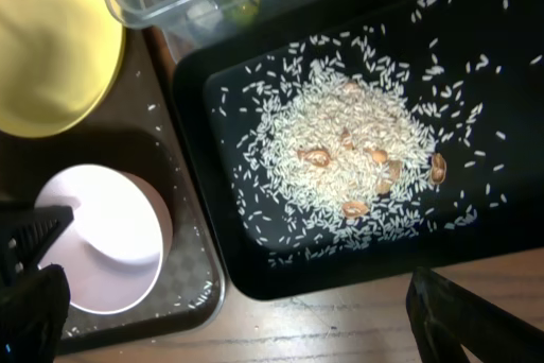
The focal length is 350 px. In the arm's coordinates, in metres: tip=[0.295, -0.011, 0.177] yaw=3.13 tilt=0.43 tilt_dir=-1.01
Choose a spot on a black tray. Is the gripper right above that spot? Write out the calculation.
Black tray: pixel (527, 97)
Going straight down, the gripper lands at: (290, 199)
Error right in the image ≈ 0.155 m
Error up in the image ≈ 0.076 m
Image right, in the arm's axes = (cos(yaw), sin(yaw)) = (cos(3.13), sin(3.13)) = (-1.000, 0.012)
Image up, in the arm's axes = (-sin(yaw), cos(yaw)) = (-0.012, -1.000)
Move = error right × image right + error up × image up = 0.155 × (-1.000, 0.012) + 0.076 × (-0.012, -1.000) = (-0.156, -0.074) m
New position = tip + move = (0.295, -0.011) + (-0.156, -0.074) = (0.139, -0.085) m
Distance to move = √((-0.156)² + (-0.074)²) = 0.173 m
Lined up (within 0.02 m)? 0.173 ≥ 0.02, so no
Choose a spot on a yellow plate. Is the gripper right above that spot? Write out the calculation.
Yellow plate: pixel (37, 37)
Going straight down, the gripper lands at: (290, 199)
Error right in the image ≈ -0.231 m
Error up in the image ≈ 0.139 m
Image right, in the arm's axes = (cos(yaw), sin(yaw)) = (cos(3.13), sin(3.13)) = (-1.000, 0.012)
Image up, in the arm's axes = (-sin(yaw), cos(yaw)) = (-0.012, -1.000)
Move = error right × image right + error up × image up = -0.231 × (-1.000, 0.012) + 0.139 × (-0.012, -1.000) = (0.229, -0.142) m
New position = tip + move = (0.295, -0.011) + (0.229, -0.142) = (0.524, -0.153) m
Distance to move = √(0.229² + (-0.142)²) = 0.269 m
Lined up (within 0.02 m)? 0.269 ≥ 0.02, so no
